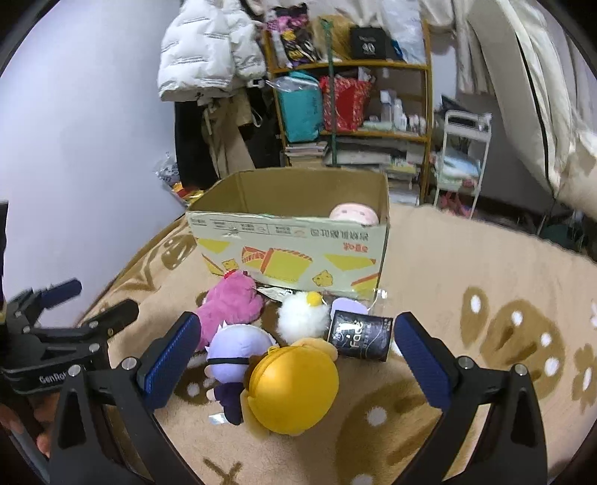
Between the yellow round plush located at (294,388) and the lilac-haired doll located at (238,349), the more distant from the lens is the lilac-haired doll.
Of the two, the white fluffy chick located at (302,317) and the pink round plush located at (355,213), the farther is the pink round plush.
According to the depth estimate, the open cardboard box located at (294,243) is 24.4 cm from the camera.
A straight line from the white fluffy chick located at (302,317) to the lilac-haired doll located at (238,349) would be 7.0 cm long.
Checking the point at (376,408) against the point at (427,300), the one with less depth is the point at (376,408).
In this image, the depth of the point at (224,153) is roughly 103.4 cm.
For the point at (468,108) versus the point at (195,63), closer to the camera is the point at (195,63).
